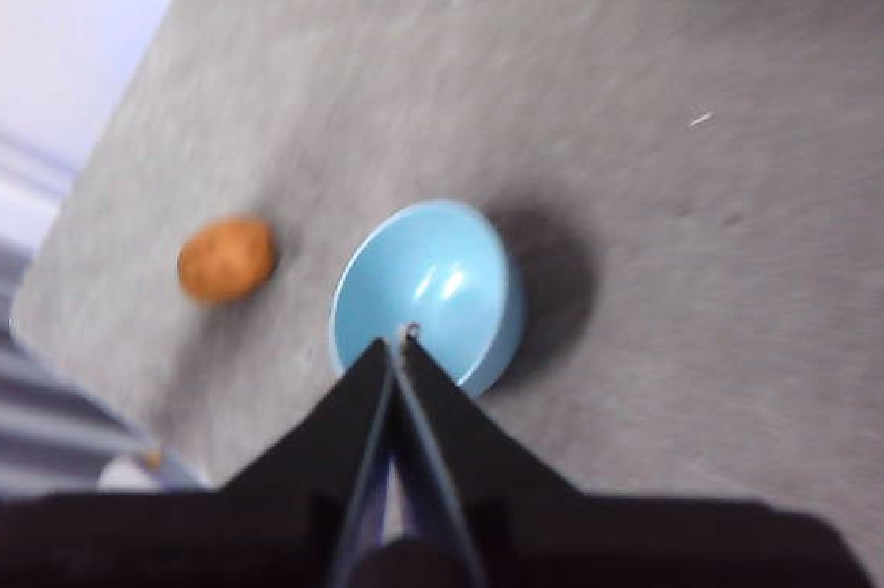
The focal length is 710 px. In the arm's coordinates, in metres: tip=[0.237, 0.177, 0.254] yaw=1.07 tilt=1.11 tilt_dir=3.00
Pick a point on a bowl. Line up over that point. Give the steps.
Bowl: pixel (435, 269)
Going straight down, the gripper lands at: (737, 560)
Error right in the picture ~ -0.127 m
Error up in the picture ~ 0.172 m
Picture right, in the arm's axes = (cos(yaw), sin(yaw)) = (cos(1.07), sin(1.07)) = (0.480, 0.877)
Picture up, in the arm's axes = (-sin(yaw), cos(yaw)) = (-0.877, 0.480)
Move = error right * picture right + error up * picture up = -0.127 * (0.480, 0.877) + 0.172 * (-0.877, 0.480) = (-0.212, -0.029) m
New position = tip + move = (0.237, 0.177) + (-0.212, -0.029) = (0.025, 0.148) m
Distance to move = sqrt((-0.212)**2 + (-0.029)**2) = 0.214 m
Lined up to begin with (within 0.02 m)? 0.214 >= 0.02, so no
